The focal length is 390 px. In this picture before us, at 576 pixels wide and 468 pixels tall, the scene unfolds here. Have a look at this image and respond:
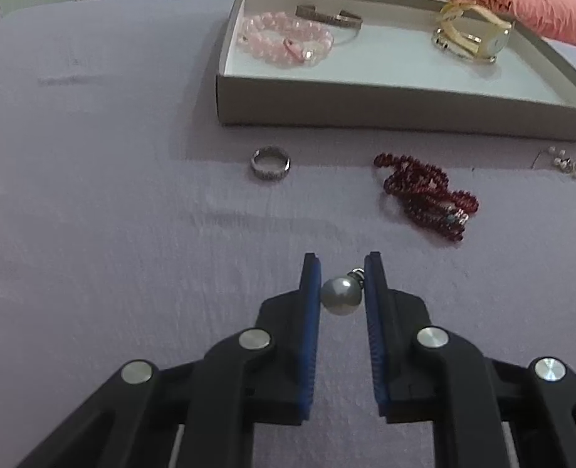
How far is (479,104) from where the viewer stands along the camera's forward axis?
21.9cm

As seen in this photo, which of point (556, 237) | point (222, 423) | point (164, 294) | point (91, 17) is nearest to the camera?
point (222, 423)

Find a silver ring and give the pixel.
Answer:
(270,162)

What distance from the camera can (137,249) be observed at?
175mm

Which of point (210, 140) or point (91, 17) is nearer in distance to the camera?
point (210, 140)

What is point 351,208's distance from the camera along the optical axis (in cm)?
19.8

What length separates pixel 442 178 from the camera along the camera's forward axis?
21.2cm

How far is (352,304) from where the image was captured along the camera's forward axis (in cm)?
12.2

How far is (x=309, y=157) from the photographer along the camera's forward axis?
0.219 meters

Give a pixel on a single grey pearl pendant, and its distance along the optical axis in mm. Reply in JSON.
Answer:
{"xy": [341, 292], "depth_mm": 121}

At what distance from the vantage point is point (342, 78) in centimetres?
27.6

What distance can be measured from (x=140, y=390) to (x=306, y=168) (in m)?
0.168

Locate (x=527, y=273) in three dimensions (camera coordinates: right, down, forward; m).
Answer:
(0.124, 0.025, 0.175)

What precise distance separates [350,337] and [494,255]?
0.300 ft

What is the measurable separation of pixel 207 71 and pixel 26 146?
148mm

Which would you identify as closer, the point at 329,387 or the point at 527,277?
the point at 329,387

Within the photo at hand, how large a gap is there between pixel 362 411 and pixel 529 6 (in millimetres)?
1337

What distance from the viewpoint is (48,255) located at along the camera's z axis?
0.167 m

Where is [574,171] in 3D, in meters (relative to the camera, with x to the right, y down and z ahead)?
(0.211, -0.039, 0.226)

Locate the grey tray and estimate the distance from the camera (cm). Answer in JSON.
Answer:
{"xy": [405, 109], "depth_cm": 22.4}

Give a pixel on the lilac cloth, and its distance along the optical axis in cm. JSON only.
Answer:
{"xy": [63, 264], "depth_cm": 16.6}
